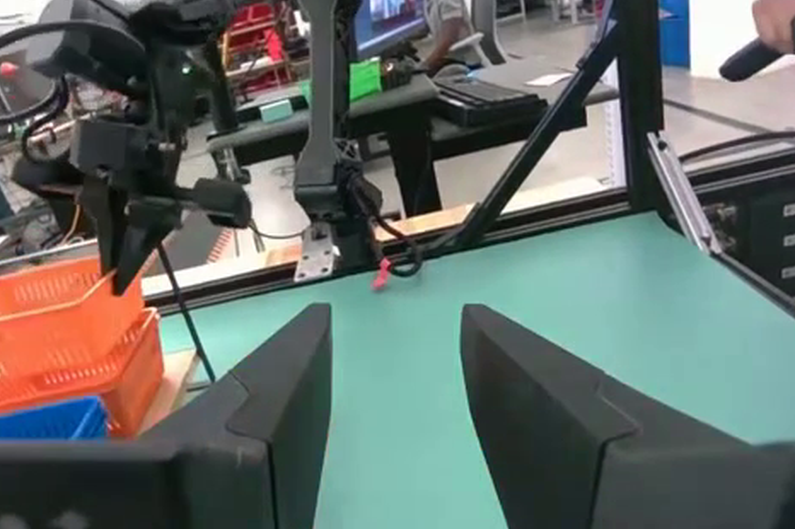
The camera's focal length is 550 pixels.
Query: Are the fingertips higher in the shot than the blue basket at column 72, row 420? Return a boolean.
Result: true
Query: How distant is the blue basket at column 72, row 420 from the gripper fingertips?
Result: 14.6in
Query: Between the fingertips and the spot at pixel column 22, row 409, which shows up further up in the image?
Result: the fingertips
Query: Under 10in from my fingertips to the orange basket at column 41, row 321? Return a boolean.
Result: false
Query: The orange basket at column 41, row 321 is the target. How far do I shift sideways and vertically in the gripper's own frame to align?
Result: left by 9.7in, down by 6.1in
